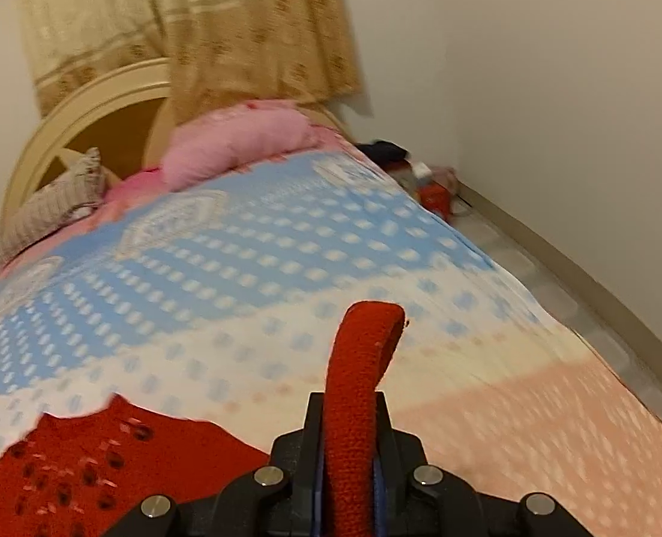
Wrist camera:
does the spot at <499, 261> sit closer to the lens than the spot at <505, 337> does
Return a boolean.
False
How much distance separates the camera from the spot at <623, 224>?
37.1 in.
How much distance separates the camera from the spot at <608, 462>?
9.6 in.
